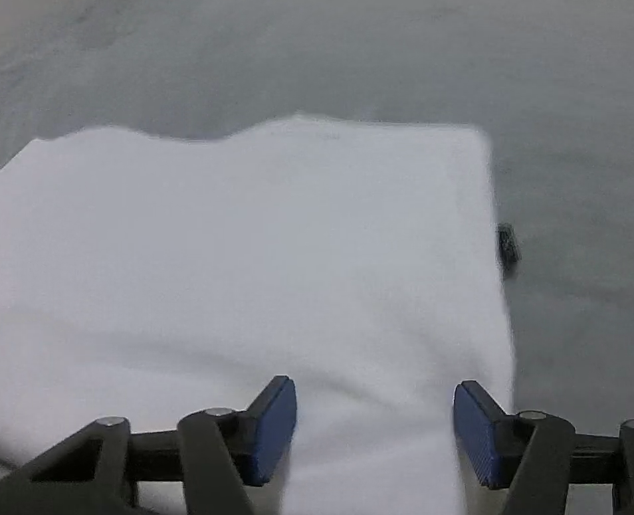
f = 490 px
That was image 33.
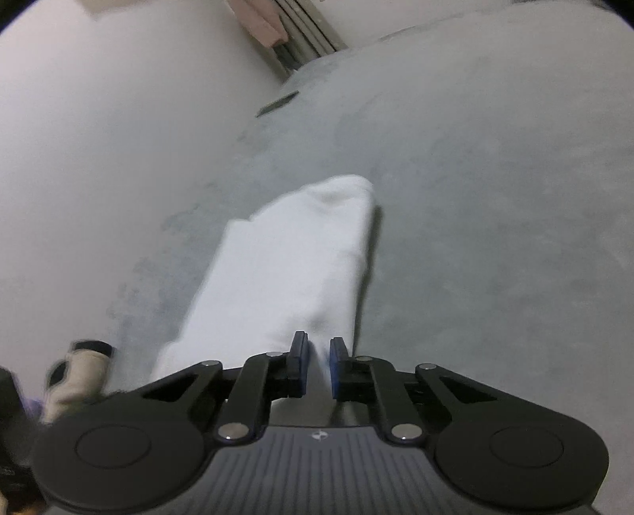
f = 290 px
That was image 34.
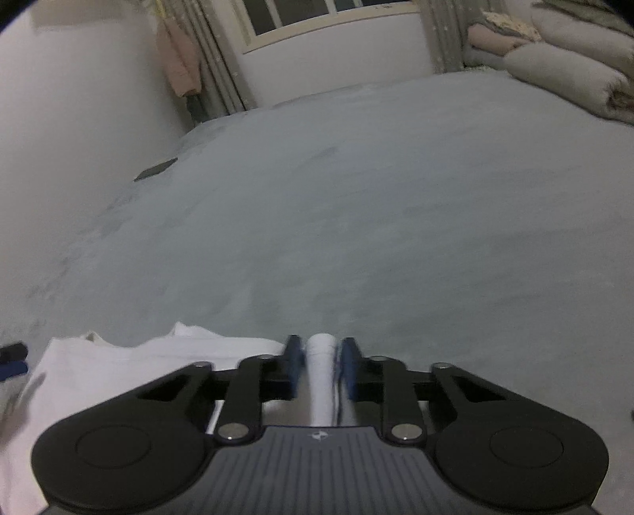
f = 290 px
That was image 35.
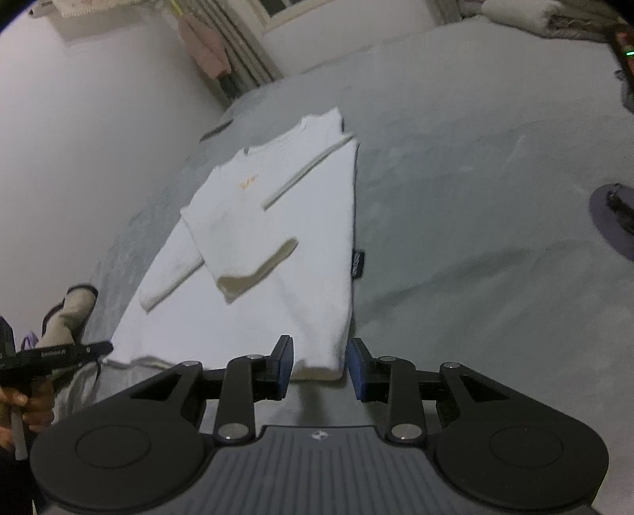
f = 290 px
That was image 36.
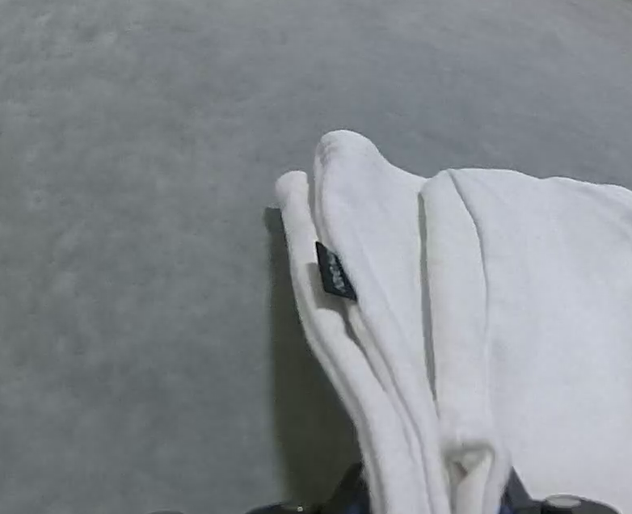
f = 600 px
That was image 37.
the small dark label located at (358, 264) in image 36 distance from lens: 233 mm
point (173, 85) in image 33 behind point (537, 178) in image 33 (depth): 166 mm
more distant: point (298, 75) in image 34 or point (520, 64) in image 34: point (298, 75) in image 34
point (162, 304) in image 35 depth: 255 mm
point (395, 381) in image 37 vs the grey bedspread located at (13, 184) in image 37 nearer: point (395, 381) in image 37
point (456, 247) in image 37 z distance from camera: 191 mm
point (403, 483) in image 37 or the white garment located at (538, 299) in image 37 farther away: the white garment located at (538, 299) in image 37
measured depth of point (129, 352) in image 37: 180 mm
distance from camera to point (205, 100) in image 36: 2134 mm
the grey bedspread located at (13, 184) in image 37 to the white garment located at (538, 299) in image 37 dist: 211 mm
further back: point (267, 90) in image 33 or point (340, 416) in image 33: point (267, 90) in image 33
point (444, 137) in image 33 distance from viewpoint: 281 mm
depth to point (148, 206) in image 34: 1205 mm
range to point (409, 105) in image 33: 349 mm
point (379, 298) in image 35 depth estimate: 188 mm
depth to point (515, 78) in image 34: 243 mm
